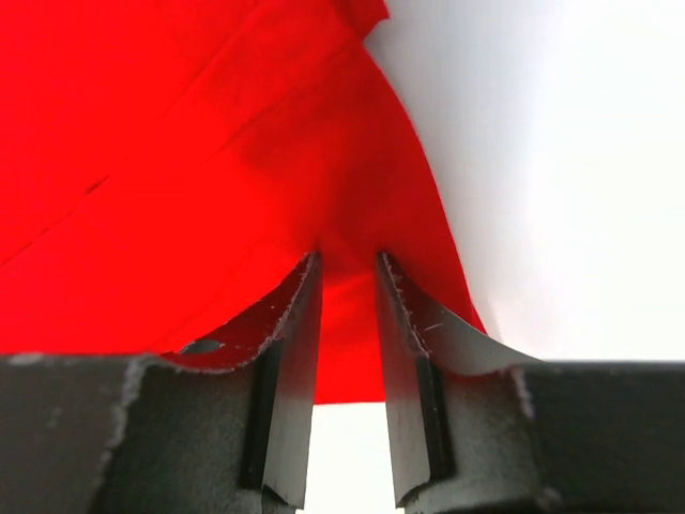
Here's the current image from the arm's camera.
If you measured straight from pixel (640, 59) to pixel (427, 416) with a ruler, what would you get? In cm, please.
10.2 centimetres.
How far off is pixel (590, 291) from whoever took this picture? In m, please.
0.128 metres.
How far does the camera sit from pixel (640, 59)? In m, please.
0.102 metres.
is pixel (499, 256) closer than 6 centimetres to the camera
No.
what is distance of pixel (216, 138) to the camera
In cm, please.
14.7 centimetres.
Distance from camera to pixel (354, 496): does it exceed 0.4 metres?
No.
